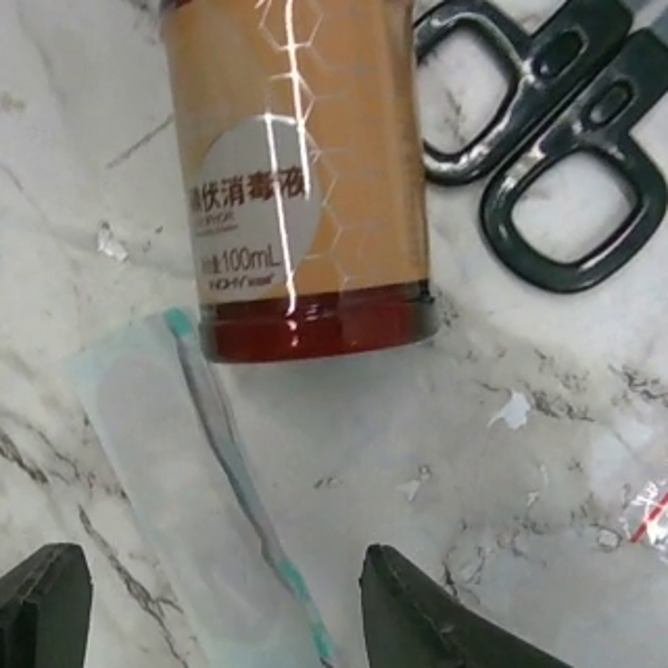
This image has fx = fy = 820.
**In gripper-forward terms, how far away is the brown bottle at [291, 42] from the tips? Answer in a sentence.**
Along the gripper's pointing direction, the brown bottle lies ahead of the fingertips by 49 mm.

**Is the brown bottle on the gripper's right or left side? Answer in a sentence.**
To line up with the brown bottle, the gripper must shift right.

